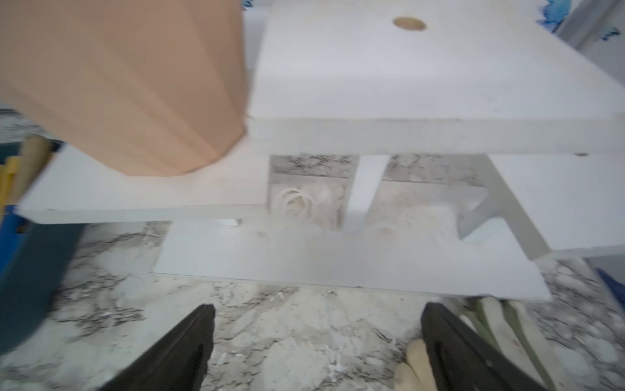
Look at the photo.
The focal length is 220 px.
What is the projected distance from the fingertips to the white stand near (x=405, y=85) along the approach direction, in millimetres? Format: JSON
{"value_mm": 28}
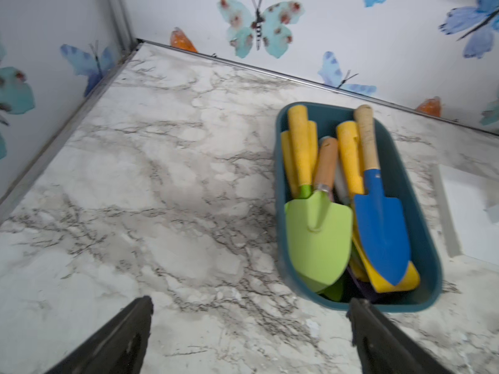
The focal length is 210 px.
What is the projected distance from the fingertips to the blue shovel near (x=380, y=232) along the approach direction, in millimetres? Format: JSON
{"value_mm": 126}
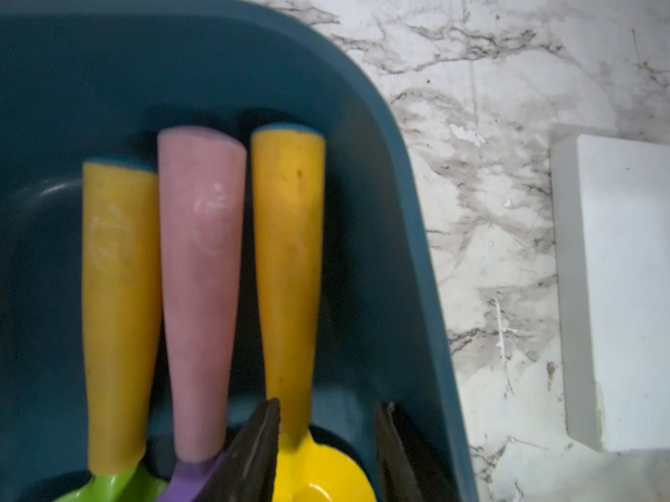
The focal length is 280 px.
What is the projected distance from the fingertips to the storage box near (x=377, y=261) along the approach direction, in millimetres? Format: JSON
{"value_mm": 19}
